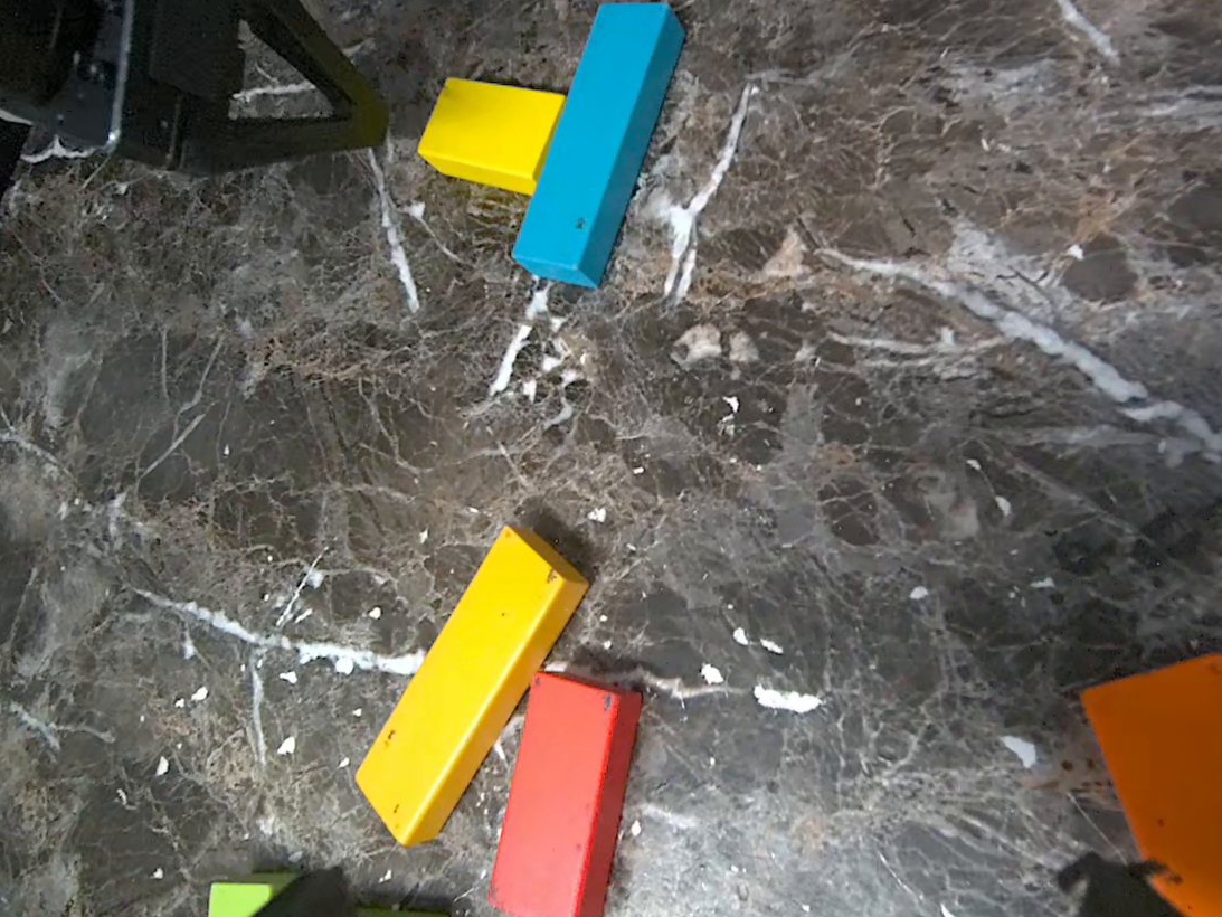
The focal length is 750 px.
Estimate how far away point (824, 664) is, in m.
0.200
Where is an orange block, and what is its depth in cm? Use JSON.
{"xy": [1206, 801], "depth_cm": 15.0}
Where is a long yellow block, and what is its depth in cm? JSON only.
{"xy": [521, 601], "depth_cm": 22.5}
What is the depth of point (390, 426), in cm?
28.2
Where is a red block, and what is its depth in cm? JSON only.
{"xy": [580, 721], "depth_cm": 20.9}
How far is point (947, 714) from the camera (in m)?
0.185
